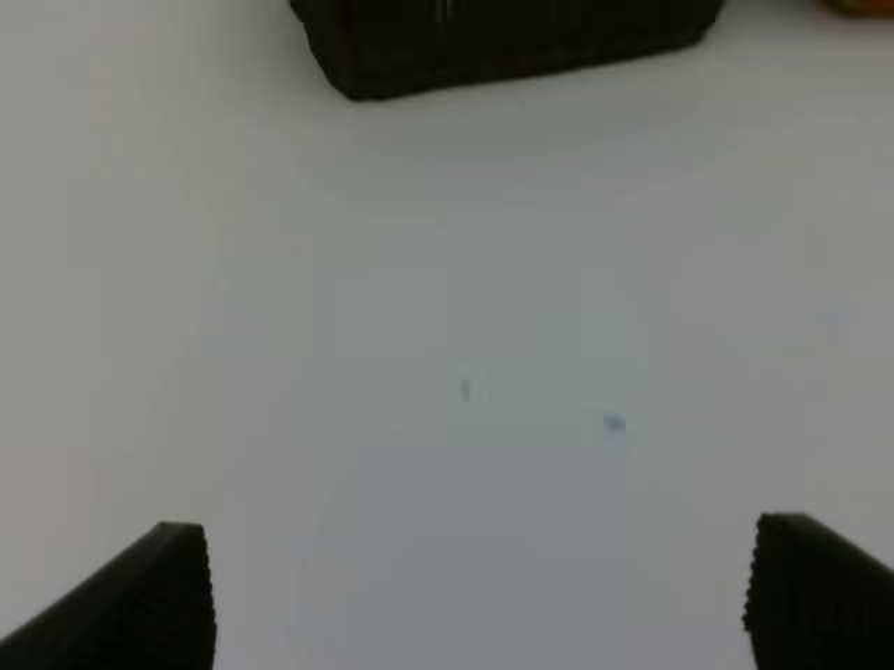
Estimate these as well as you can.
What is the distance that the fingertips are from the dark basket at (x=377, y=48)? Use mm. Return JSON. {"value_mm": 383}
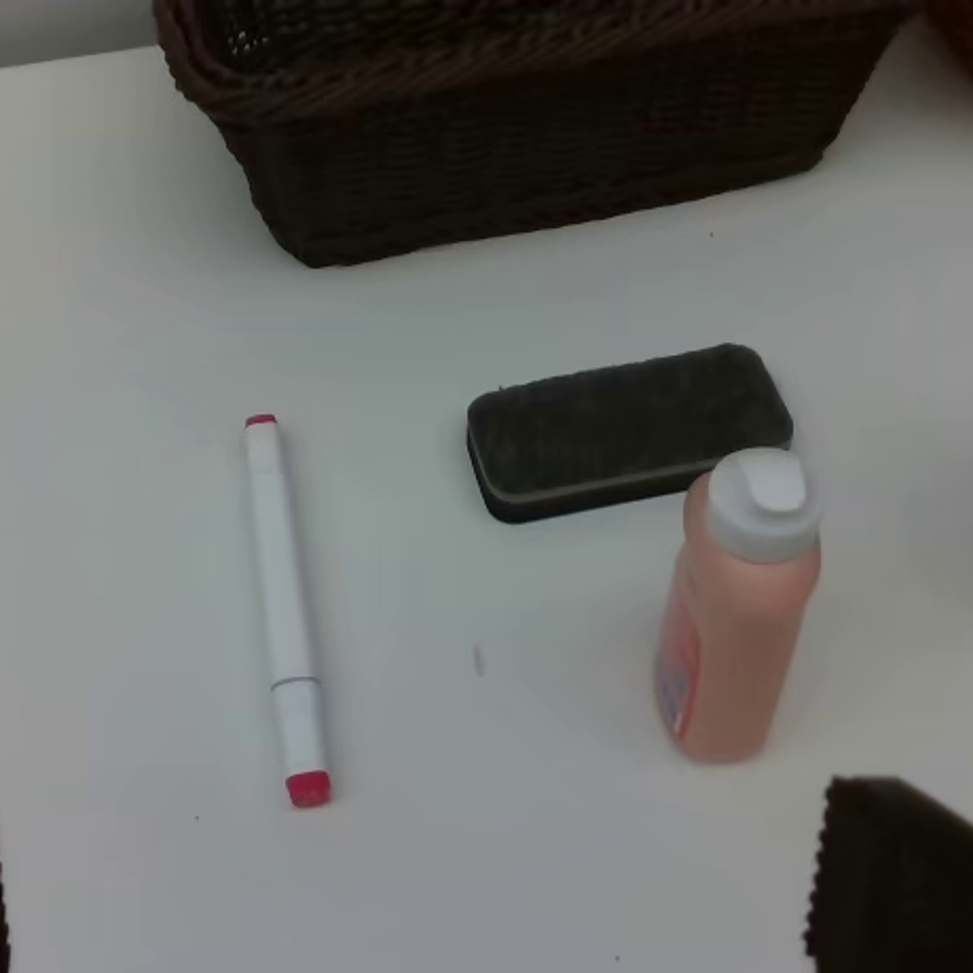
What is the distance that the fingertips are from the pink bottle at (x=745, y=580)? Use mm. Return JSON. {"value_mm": 222}
